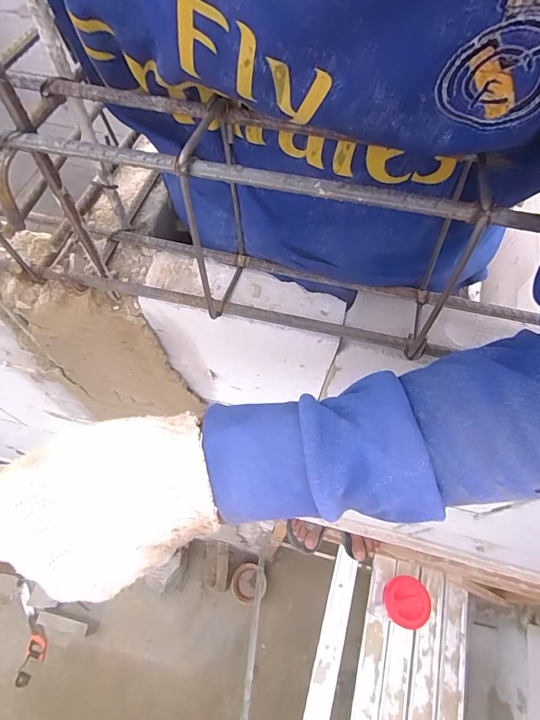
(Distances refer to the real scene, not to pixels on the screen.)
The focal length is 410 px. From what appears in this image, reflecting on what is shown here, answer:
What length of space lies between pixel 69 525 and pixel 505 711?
1782mm

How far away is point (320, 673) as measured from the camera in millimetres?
1252

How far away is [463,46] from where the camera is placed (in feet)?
0.475

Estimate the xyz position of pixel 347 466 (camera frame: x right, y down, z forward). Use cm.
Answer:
(4.0, 5.5, 21.2)

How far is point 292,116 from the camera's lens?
203mm

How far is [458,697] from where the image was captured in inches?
48.45

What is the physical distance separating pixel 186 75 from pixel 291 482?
0.712 feet

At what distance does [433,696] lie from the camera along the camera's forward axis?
1.222 metres

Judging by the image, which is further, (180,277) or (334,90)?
(180,277)

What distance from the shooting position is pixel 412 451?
200 millimetres

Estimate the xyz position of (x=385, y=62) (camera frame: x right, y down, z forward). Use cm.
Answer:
(4.7, -12.0, 16.0)

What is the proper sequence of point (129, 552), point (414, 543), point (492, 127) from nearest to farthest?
1. point (492, 127)
2. point (129, 552)
3. point (414, 543)

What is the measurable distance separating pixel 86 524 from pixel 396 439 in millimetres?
161

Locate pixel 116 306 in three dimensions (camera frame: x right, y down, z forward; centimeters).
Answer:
(-13.5, -4.7, 35.8)

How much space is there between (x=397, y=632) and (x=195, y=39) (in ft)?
5.123

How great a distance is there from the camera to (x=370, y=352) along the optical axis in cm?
32.9

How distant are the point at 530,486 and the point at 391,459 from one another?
0.062m

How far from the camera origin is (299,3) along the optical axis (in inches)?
5.76

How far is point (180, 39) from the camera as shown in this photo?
0.182 meters

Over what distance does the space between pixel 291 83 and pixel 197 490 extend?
21.0 centimetres

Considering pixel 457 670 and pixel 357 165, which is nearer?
pixel 357 165

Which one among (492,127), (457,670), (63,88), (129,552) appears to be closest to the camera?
(492,127)

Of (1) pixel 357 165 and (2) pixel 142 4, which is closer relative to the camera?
(2) pixel 142 4
